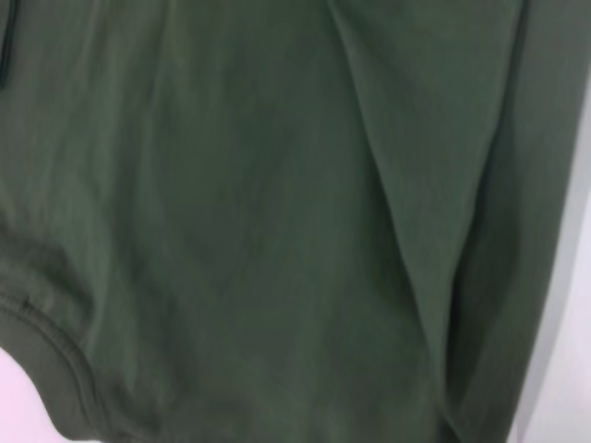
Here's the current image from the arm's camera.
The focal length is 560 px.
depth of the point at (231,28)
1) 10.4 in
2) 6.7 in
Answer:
1
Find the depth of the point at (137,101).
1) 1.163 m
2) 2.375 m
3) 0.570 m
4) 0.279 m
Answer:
4
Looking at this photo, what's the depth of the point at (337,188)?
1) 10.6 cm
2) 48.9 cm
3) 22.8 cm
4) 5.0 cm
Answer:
3
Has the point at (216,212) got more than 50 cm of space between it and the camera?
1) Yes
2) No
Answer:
2
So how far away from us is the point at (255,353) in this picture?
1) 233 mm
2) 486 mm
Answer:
1
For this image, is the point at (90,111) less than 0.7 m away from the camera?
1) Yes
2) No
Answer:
1
